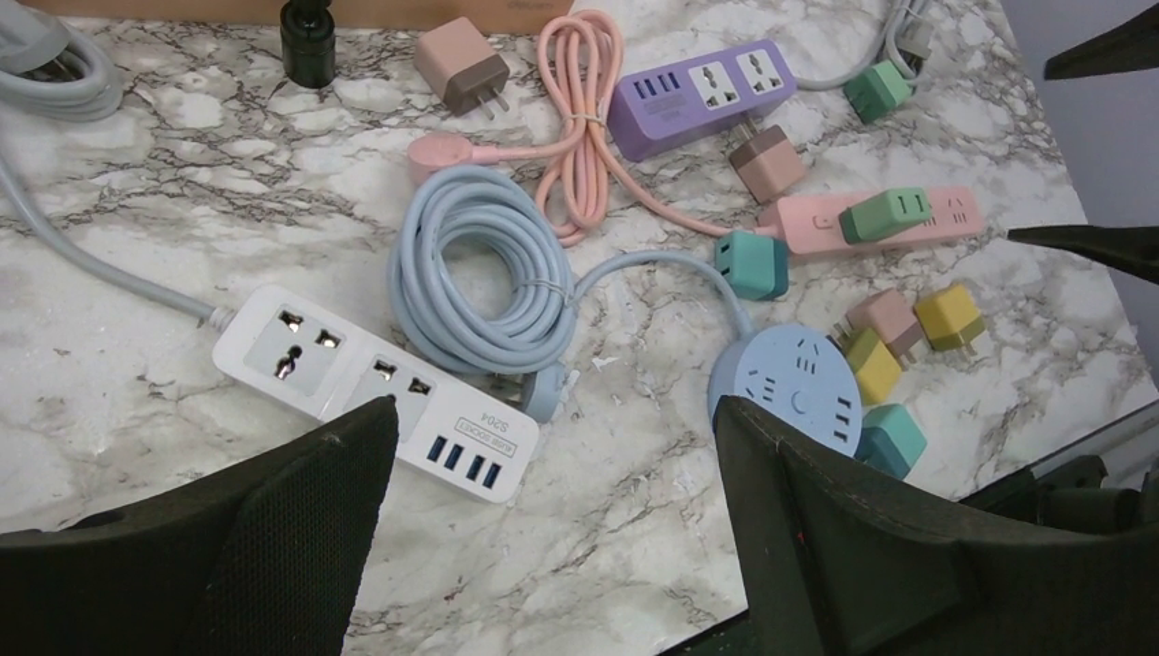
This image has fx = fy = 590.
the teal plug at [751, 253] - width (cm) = 5
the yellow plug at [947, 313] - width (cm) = 5
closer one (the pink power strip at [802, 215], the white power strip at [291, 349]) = white power strip
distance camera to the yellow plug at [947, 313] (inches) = 19
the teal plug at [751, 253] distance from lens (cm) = 41
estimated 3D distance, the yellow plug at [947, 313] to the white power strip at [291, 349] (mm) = 476
